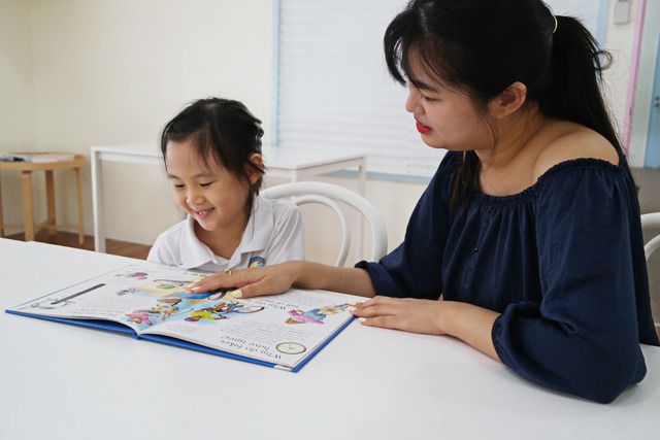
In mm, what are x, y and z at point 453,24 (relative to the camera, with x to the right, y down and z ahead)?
(153, -243, 711)

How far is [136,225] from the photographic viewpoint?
3.61 metres

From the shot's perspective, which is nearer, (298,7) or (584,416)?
(584,416)

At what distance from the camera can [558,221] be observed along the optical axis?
69 centimetres

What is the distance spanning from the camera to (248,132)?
1.29 meters

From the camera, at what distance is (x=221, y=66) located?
10.5 ft

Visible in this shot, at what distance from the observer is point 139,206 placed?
358 cm

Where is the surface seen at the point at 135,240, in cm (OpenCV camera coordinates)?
(-123, 13, 363)

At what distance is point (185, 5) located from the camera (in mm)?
3225

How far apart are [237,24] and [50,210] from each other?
176 cm

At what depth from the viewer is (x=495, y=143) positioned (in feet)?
2.70

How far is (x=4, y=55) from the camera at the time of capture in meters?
3.57

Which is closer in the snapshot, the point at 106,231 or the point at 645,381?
the point at 645,381

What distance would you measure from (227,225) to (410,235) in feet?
1.51

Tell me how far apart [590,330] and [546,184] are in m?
0.20

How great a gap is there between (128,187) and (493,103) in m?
3.21

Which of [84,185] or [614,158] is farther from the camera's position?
[84,185]

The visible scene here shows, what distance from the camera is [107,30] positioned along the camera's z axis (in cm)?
349

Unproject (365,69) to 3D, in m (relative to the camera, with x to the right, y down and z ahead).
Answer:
(0.18, -0.76, 2.88)

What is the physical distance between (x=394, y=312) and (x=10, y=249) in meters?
0.83

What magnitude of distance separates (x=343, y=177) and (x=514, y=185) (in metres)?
2.22

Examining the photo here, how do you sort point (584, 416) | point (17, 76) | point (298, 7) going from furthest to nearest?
1. point (17, 76)
2. point (298, 7)
3. point (584, 416)

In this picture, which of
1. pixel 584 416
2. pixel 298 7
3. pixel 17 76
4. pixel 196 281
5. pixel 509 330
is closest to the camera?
pixel 584 416
